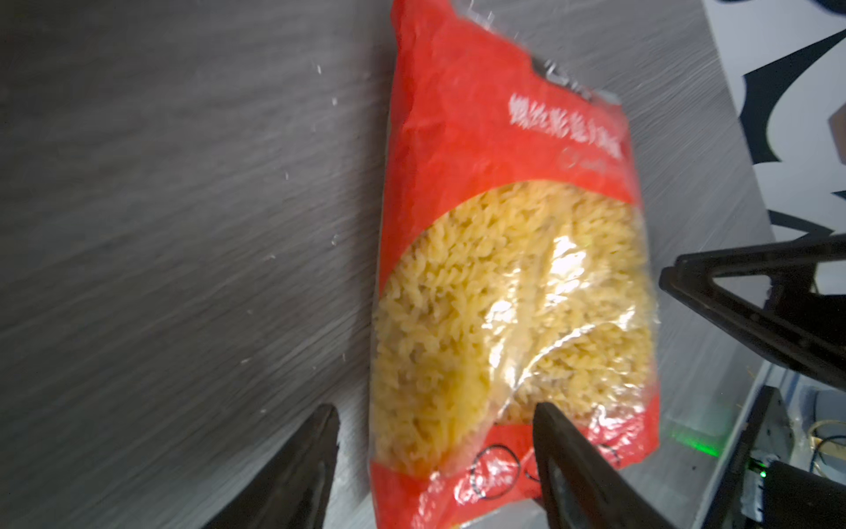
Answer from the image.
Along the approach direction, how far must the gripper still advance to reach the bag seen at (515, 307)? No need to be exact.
I'd say 0.03 metres.
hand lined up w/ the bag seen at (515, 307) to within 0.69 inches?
no
